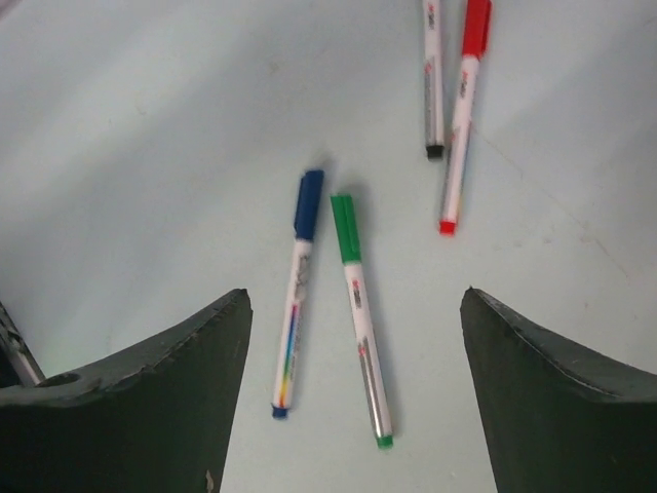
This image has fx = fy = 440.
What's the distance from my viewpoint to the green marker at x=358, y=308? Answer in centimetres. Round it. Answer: 24 cm.
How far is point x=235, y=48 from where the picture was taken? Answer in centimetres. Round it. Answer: 28 cm.
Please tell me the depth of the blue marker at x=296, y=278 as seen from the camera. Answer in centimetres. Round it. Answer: 25 cm.
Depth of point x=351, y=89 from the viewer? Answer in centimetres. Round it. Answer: 26 cm.
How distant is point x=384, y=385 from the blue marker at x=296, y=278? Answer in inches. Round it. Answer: 3 in.
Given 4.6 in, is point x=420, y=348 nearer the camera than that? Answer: Nope.
